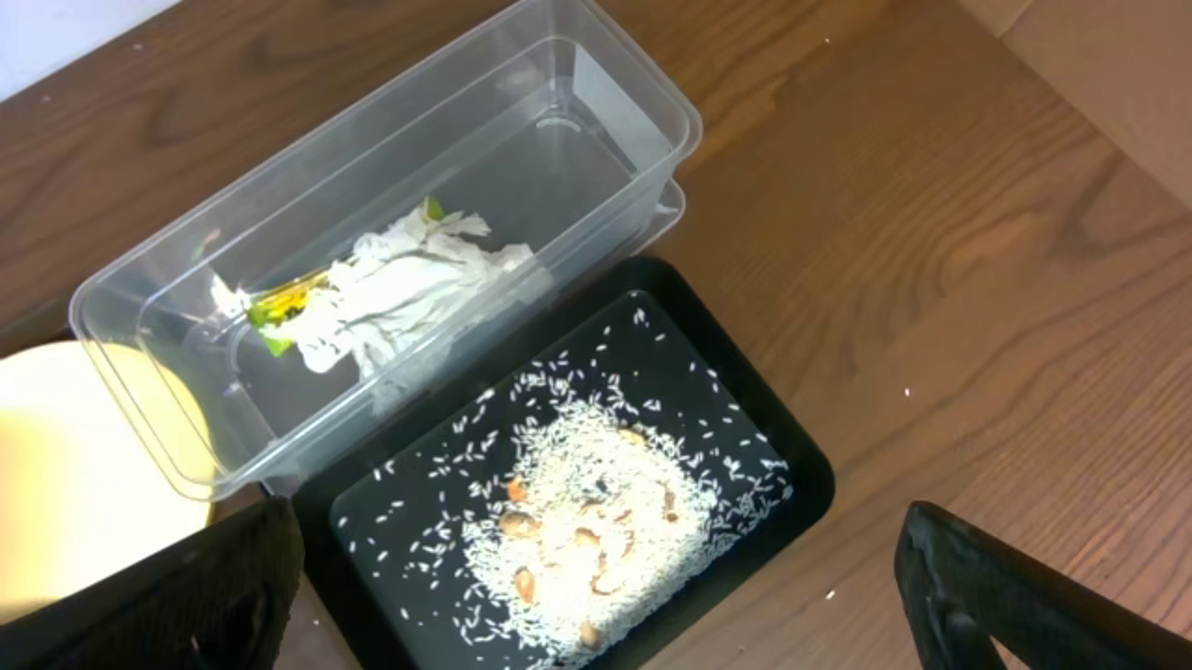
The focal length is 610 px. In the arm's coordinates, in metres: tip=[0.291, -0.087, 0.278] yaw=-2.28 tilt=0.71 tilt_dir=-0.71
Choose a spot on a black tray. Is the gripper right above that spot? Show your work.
Black tray: at (365, 596)
Spot straight below the gripper: (592, 520)
Error right in the image ≈ -0.135 m
Error up in the image ≈ -0.045 m
Image right, in the arm's axes = (cos(yaw), sin(yaw)) = (cos(-2.28), sin(-2.28)) = (-0.651, -0.759)
Image up, in the arm's axes = (-sin(yaw), cos(yaw)) = (0.759, -0.651)
Move = error right × image right + error up × image up = -0.135 × (-0.651, -0.759) + (-0.045) × (0.759, -0.651) = (0.054, 0.132) m
New position = tip + move = (0.291, -0.087) + (0.054, 0.132) = (0.345, 0.045) m
Length of the move = √(0.054² + 0.132²) = 0.143 m
Lined up (within 0.02 m)? 0.143 ≥ 0.02, so no
